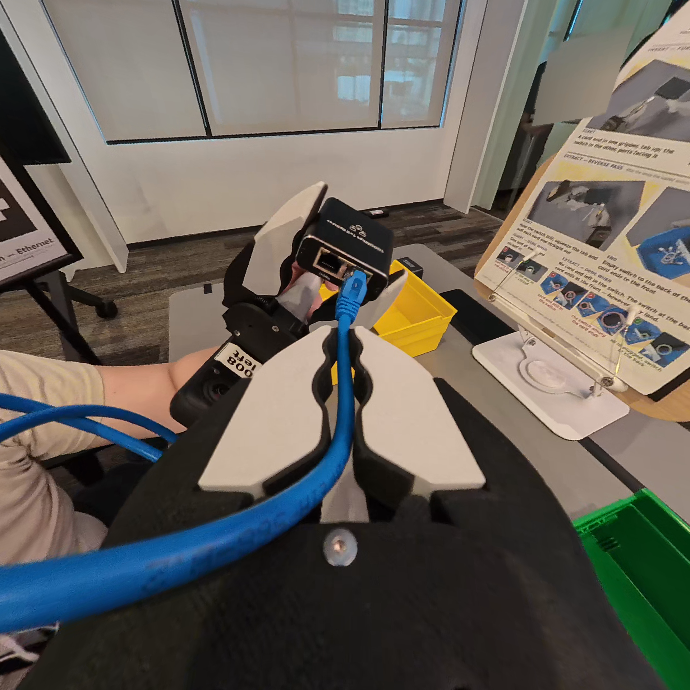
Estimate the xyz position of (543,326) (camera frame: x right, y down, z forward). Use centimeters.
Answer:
(29.1, -2.7, 42.4)

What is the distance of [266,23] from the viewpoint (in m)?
2.076

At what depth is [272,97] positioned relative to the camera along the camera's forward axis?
2339mm

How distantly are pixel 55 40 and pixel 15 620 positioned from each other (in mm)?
2997

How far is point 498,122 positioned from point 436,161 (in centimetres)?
63.3

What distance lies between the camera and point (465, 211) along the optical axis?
128.57 inches

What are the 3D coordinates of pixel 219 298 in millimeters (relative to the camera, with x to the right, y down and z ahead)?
(-314, -117, 721)

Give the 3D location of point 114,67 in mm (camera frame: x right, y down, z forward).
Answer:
(-1517, -1827, 1908)

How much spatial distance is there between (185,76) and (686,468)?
312.0 cm

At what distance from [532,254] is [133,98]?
2.855 m

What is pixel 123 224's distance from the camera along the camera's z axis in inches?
93.37

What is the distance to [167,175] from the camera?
2302 mm

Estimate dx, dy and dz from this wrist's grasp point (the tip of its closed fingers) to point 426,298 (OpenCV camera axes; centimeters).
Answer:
(16.4, -8.5, 43.1)

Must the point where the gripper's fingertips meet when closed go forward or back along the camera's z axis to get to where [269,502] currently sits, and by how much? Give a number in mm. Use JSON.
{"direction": "back", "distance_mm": 88}

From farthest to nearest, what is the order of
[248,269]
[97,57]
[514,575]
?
[97,57] > [248,269] > [514,575]

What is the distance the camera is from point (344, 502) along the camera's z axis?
1.249 ft

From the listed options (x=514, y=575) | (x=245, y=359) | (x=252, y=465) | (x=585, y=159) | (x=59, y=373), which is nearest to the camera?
(x=514, y=575)

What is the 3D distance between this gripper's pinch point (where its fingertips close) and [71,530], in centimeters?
47.3

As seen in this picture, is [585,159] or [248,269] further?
[585,159]

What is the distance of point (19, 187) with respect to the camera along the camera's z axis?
63.0cm

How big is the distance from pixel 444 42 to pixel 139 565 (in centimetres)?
383.7

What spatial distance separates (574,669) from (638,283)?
0.450 meters

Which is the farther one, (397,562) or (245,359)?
(245,359)

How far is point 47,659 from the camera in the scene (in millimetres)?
42

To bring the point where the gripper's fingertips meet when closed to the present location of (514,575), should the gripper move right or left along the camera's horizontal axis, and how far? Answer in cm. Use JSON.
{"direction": "right", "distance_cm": 2.9}

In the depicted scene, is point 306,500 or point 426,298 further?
point 426,298

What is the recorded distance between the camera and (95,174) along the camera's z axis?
2.127 metres
